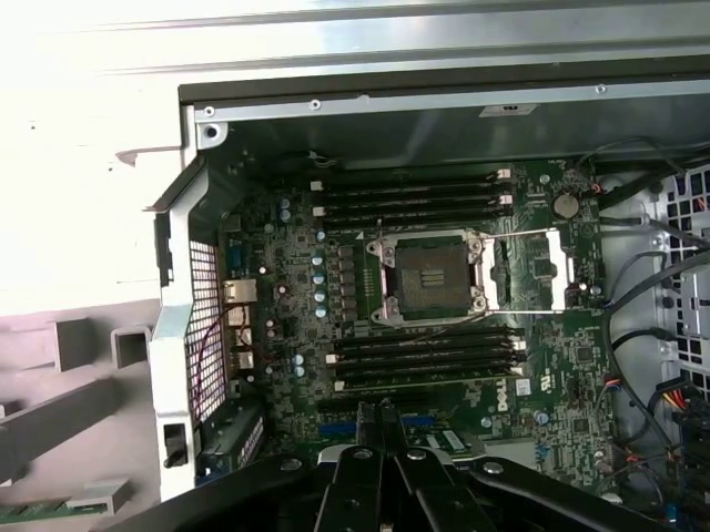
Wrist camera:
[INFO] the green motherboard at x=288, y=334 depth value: 0.348 meters
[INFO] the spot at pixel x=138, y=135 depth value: 0.204 meters
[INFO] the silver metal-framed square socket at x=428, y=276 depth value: 0.355 meters
